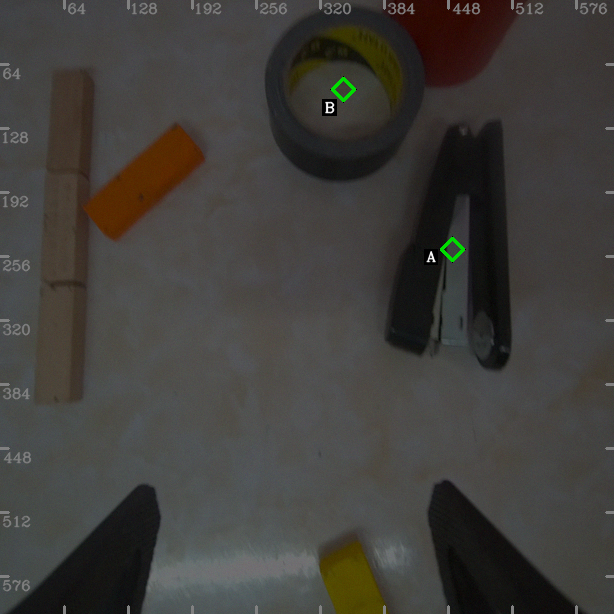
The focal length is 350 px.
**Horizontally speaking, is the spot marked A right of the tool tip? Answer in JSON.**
{"result": true}

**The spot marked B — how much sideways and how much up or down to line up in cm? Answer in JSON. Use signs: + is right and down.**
{"right_cm": 4.0, "down_cm": -10.9}

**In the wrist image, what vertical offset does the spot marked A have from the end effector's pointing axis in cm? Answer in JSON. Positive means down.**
{"down_cm": -1.9}

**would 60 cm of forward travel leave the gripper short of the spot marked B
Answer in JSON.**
{"result": false}

